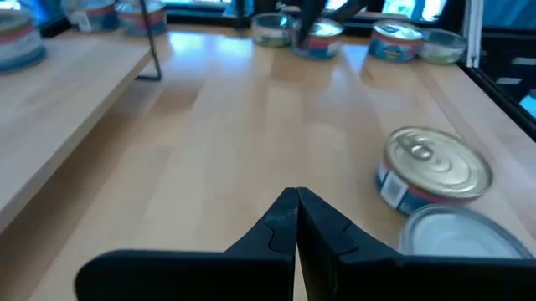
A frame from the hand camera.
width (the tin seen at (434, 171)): 91mm
